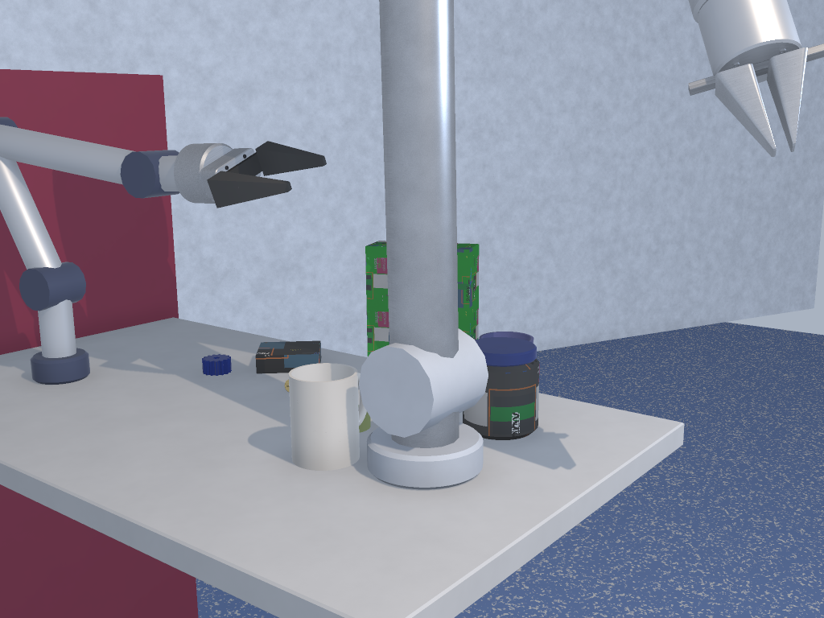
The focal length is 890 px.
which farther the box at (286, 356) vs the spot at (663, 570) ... spot at (663, 570)
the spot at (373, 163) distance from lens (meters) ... 4.13
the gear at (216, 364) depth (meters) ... 1.27
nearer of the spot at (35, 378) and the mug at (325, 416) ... mug at (325, 416)
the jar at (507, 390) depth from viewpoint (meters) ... 0.99
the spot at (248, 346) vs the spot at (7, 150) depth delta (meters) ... 0.23
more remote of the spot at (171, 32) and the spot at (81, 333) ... spot at (171, 32)
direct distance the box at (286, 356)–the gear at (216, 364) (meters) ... 0.10
